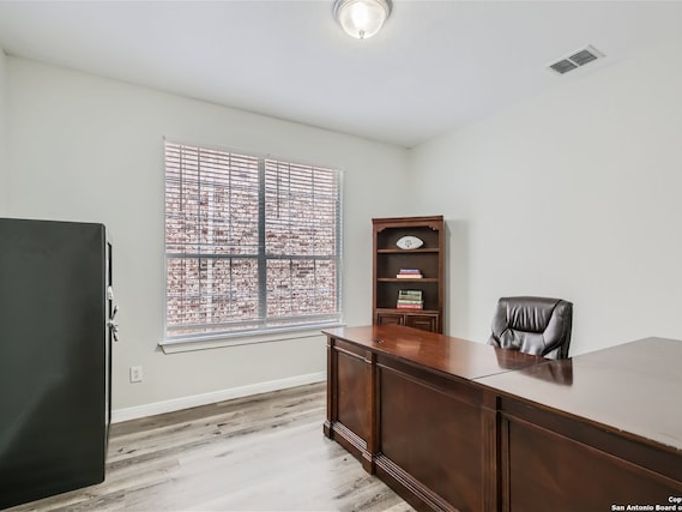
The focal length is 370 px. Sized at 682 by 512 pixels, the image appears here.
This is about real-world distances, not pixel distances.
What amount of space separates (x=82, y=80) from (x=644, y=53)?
4006 millimetres

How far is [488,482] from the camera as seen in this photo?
4.65 feet

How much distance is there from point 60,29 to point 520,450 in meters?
3.30

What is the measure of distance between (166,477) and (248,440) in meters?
0.58

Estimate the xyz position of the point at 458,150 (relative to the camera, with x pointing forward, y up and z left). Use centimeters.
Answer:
(397, 112, -125)

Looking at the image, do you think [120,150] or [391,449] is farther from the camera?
[120,150]

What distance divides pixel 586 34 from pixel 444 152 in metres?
1.87

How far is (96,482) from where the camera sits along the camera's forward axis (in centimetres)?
203

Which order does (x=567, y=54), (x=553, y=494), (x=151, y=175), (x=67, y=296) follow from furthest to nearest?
1. (x=151, y=175)
2. (x=567, y=54)
3. (x=67, y=296)
4. (x=553, y=494)

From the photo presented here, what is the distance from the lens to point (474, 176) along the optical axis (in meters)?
3.80

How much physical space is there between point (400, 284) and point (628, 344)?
2.40 metres

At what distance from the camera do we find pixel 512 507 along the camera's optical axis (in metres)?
1.36

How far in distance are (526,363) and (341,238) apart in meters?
2.63

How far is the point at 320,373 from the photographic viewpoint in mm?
3898

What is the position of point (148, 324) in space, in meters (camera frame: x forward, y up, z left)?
(3.05, -0.56, 1.58)

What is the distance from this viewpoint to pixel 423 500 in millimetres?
1760

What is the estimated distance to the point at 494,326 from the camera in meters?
2.53

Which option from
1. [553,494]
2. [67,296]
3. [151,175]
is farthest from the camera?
[151,175]

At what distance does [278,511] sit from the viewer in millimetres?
1855

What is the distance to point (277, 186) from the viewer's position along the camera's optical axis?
371cm

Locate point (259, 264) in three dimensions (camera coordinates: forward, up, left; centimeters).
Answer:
(358, -8, 78)

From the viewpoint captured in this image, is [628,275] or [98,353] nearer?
[98,353]

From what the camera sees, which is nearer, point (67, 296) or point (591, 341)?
point (67, 296)
